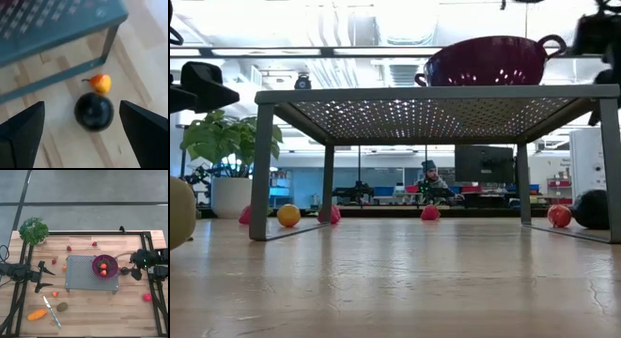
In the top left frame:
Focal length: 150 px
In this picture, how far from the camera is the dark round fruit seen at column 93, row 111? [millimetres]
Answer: 206
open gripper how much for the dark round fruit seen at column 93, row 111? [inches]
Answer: 2.2
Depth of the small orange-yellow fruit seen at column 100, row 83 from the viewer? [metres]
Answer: 0.232
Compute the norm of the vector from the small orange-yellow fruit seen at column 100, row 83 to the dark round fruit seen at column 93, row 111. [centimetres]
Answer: 4.8
